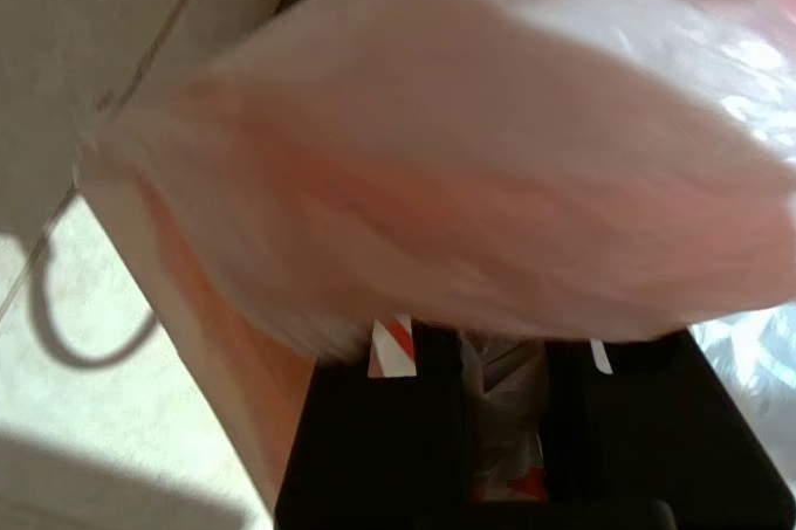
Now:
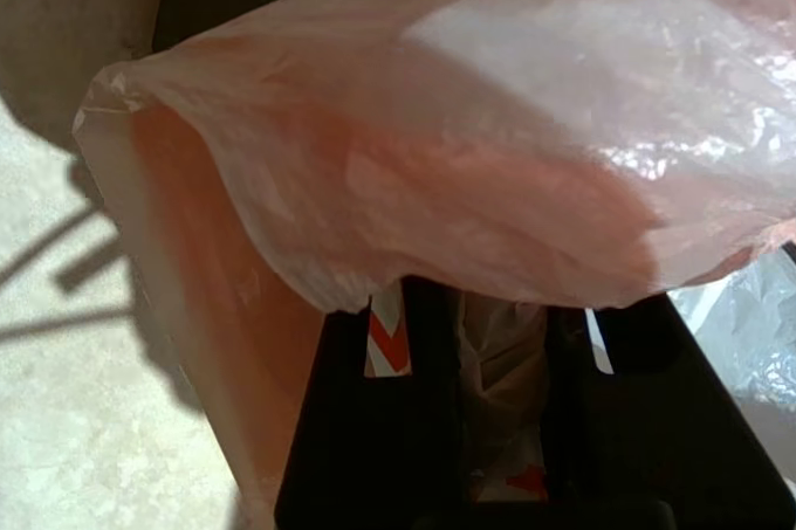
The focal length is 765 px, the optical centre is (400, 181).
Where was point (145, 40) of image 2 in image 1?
hidden
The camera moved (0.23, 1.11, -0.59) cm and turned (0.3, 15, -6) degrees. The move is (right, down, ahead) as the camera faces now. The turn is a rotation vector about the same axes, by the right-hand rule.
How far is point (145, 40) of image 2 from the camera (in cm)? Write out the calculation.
Match in image 1: hidden, so can't triangulate
Depth by eye ≈ 36.2 cm
